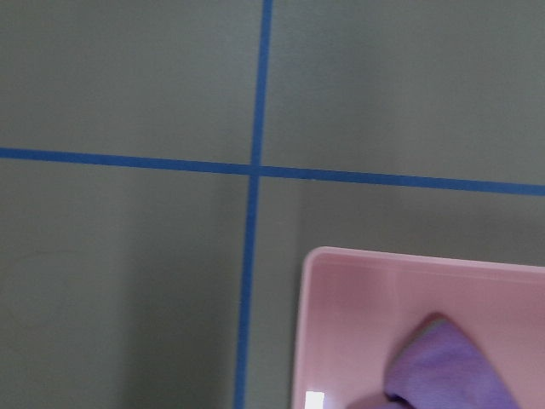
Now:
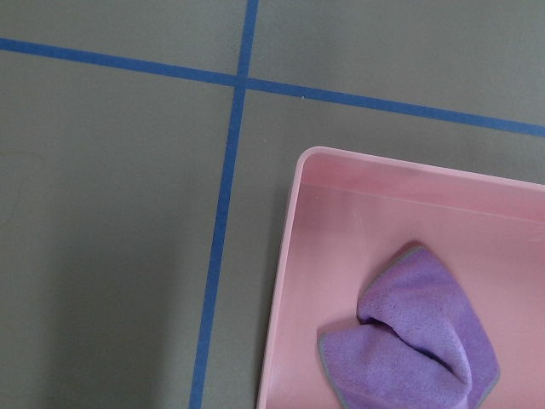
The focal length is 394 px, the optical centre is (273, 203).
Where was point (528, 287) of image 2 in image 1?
out of view
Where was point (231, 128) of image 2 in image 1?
[248, 214]
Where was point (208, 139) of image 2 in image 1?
[227, 226]
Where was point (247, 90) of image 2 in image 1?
[261, 177]
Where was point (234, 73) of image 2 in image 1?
[248, 163]
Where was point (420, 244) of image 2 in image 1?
[442, 317]
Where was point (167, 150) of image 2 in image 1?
[191, 240]
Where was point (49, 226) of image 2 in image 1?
[90, 317]
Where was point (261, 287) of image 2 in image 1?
[286, 367]
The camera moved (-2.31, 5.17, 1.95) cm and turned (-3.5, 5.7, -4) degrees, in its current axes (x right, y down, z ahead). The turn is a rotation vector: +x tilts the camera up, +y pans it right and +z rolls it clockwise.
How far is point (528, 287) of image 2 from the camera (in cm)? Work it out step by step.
Match in image 1: out of view, so can't triangulate
Depth: about 36.1 cm
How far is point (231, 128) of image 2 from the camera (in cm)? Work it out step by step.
Match in image 1: (248, 214)
Lens distortion: small
Corrected for the turn = (248, 214) rotated by (3.5, -5.7, 4) degrees = (208, 187)
Disparity in y = 187 - 128 = 59 px
Pixels from centre = 187 - 203 = -16 px
Depth = (focal length * move down - pixels from centre * move ahead) / disparity = (394 * 5.17 - (-16) * 1.95) / 59 = (2036.98 - (-31.2)) / 59 = 2068.18 / 59 = 35.1 cm
